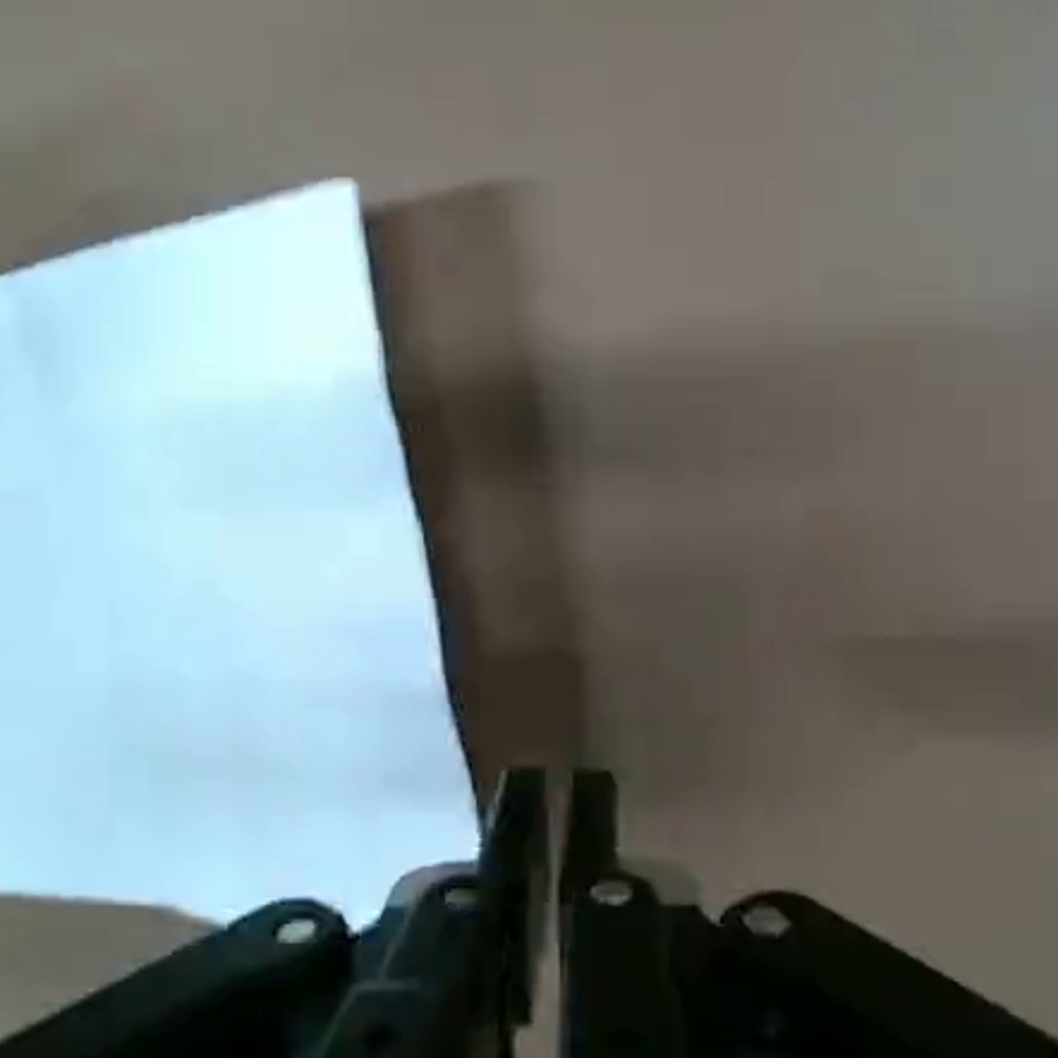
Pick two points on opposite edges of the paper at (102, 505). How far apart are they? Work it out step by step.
Real size ~ 19.8 cm
Edges: (56, 262), (179, 906)
Apparent size = sqrt((179 - 56)**2 + (906 - 262)**2) = 656 px
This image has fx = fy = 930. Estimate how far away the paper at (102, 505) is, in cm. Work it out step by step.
Depth = focal length * real size / apparent size = 930 * 19.8 / 656 = 28.1 cm
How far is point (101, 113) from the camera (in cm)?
23.6
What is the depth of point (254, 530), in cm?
24.6
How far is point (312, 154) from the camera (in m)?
0.218
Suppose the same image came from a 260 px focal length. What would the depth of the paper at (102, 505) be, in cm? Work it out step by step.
Depth = focal length * real size / apparent size = 260 * 19.8 / 656 = 7.8 cm
